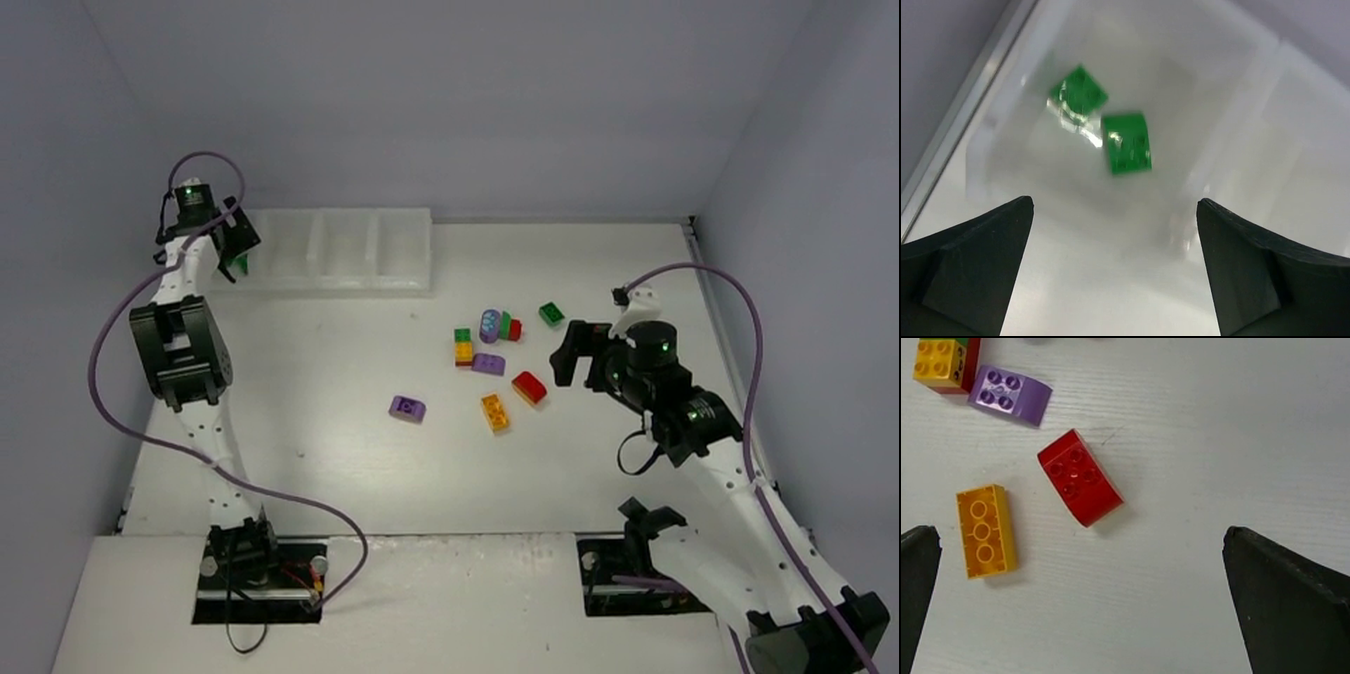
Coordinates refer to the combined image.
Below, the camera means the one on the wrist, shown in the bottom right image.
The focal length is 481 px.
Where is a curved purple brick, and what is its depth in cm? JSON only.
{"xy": [1009, 395], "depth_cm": 35.6}
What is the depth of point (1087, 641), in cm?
33.2
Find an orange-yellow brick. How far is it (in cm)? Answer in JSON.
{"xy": [986, 530], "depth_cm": 35.2}
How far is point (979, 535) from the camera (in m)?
0.35
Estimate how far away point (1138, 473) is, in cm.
34.1
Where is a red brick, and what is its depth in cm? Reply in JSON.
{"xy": [1080, 477], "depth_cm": 31.3}
